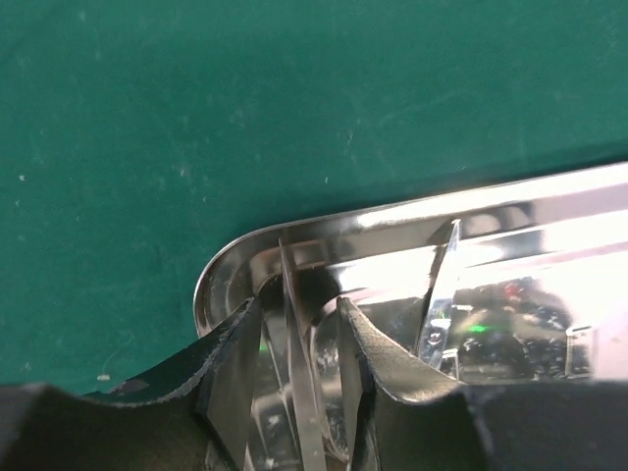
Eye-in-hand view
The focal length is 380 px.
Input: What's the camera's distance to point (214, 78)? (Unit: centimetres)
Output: Around 12.7cm
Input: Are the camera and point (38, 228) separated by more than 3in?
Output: Yep
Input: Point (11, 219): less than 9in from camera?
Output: Yep
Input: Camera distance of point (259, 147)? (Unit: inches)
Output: Around 5.3in
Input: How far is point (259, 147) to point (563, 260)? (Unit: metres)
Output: Around 0.126m
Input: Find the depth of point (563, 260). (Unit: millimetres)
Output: Around 151mm
